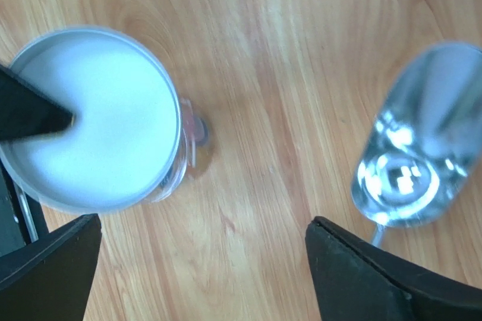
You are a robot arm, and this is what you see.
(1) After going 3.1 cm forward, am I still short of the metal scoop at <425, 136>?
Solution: Yes.
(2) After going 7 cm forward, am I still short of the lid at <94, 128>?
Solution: No.
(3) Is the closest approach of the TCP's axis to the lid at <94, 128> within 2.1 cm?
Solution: No.
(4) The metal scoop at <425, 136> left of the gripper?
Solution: No.
